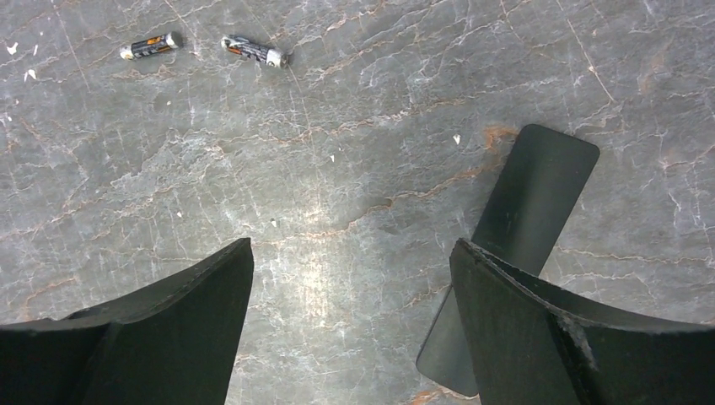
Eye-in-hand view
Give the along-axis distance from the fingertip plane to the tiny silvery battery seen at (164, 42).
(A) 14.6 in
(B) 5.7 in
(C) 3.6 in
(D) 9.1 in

B

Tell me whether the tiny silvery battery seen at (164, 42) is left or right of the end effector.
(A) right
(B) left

B

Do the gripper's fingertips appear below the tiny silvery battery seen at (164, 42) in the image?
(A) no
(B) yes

B

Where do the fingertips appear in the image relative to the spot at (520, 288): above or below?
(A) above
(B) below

A

